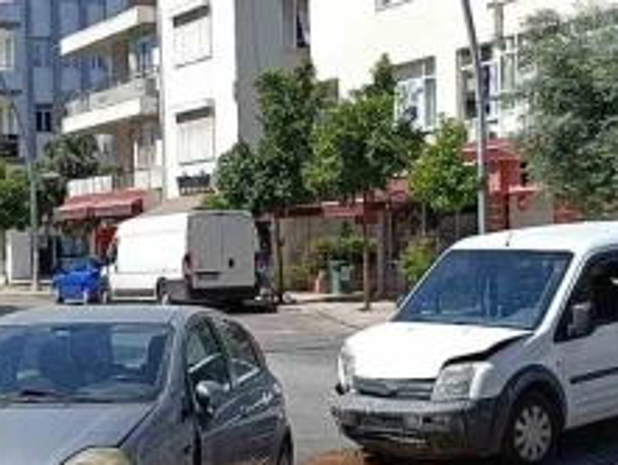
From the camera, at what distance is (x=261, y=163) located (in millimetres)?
41272

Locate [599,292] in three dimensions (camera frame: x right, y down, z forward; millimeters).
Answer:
(2446, 508, 12189)

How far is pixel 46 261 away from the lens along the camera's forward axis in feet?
224

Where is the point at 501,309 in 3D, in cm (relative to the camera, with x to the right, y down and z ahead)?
(158, 63, 1187)

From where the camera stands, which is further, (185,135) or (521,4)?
(185,135)

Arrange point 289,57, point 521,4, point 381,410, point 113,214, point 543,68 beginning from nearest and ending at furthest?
1. point 381,410
2. point 543,68
3. point 521,4
4. point 289,57
5. point 113,214

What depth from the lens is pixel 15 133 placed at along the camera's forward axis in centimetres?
7577

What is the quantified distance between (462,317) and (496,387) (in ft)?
3.87

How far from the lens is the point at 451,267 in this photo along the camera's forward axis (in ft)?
41.8

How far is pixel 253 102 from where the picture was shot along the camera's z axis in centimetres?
5012

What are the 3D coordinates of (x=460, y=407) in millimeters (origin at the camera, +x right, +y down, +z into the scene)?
(1124, 1303, 10751)

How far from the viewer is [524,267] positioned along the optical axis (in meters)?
12.3

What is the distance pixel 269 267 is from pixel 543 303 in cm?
2894

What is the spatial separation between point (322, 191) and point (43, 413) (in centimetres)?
3060

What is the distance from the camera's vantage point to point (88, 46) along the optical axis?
6498 cm

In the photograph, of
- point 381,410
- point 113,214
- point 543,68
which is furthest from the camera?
point 113,214

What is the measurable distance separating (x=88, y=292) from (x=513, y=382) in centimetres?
3519

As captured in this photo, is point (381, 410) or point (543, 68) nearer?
point (381, 410)

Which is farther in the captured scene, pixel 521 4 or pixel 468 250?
pixel 521 4

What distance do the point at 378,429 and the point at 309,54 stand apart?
38.3 metres

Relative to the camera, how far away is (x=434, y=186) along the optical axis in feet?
105

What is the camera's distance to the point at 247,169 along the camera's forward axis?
41700 millimetres

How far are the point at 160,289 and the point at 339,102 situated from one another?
6.77 meters
